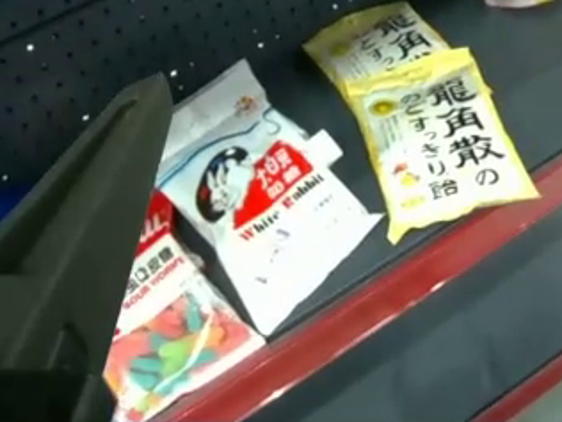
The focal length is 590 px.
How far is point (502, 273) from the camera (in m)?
0.88
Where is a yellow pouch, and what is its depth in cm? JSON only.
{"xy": [450, 170], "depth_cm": 51.8}
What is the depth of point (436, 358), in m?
0.82
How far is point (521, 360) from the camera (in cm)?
80.3
